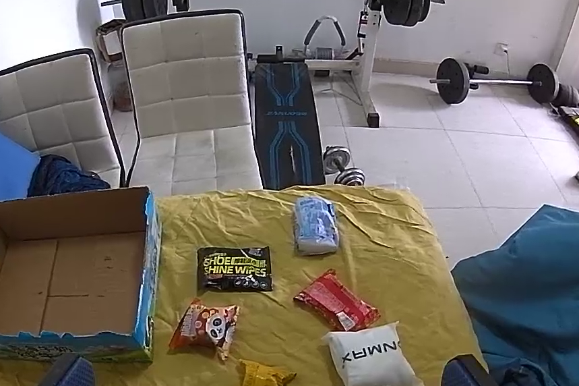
For someone opposite the camera, to bring the black wipes pack seen at [236, 268] closer to the white pouch, should I say move it to your right or left?
Options: right | left
-> left
Treated as a south-up map, would the white pouch lie to the south of the light blue pack seen at [315, 224]?
Options: no | yes
-> no
